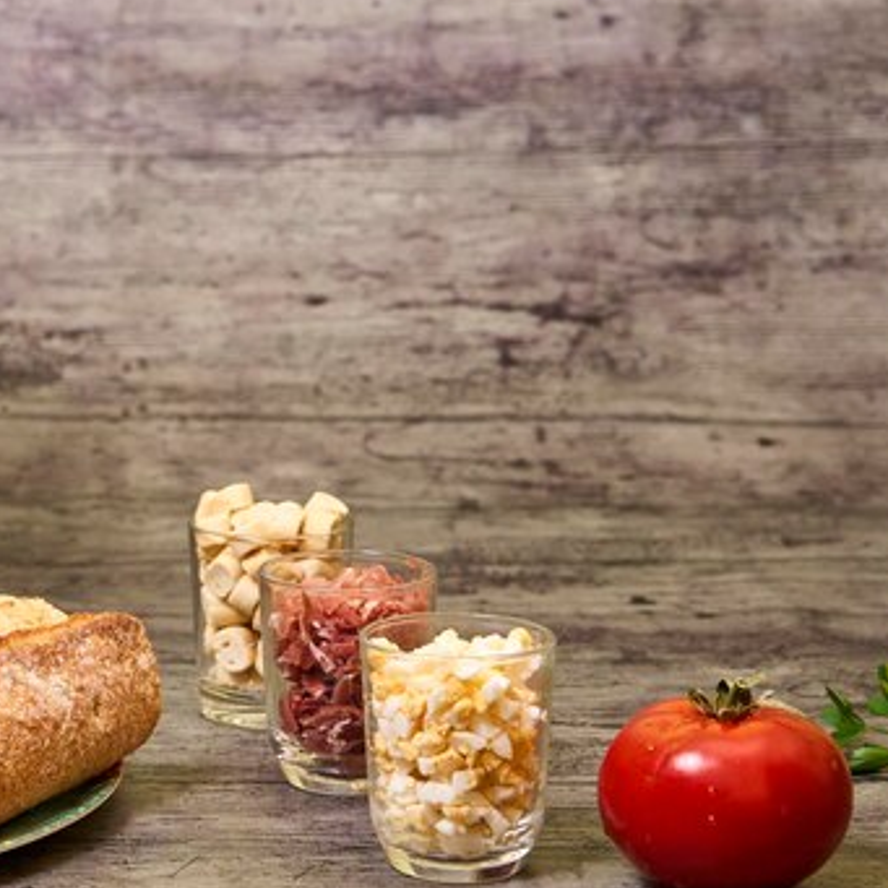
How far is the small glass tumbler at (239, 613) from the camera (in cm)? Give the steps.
Edge pixels: (262, 538), (262, 730)
Actual size ~ 6.2 cm
Apparent size = 730 - 538 = 192 px
Focal length ~ 3630 px
Depth = focal length * actual size / apparent size = 3630 * 6.2 / 192 = 117.2 cm
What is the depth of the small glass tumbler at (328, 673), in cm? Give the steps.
Edge pixels: (347, 550), (347, 797)
Actual size ~ 7.4 cm
Apparent size = 797 - 550 = 247 px
Depth = focal length * actual size / apparent size = 3630 * 7.4 / 247 = 108.8 cm
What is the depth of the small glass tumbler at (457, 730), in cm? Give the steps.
Edge pixels: (457, 613), (457, 884)
Actual size ~ 7.5 cm
Apparent size = 884 - 613 = 271 px
Depth = focal length * actual size / apparent size = 3630 * 7.5 / 271 = 100.5 cm
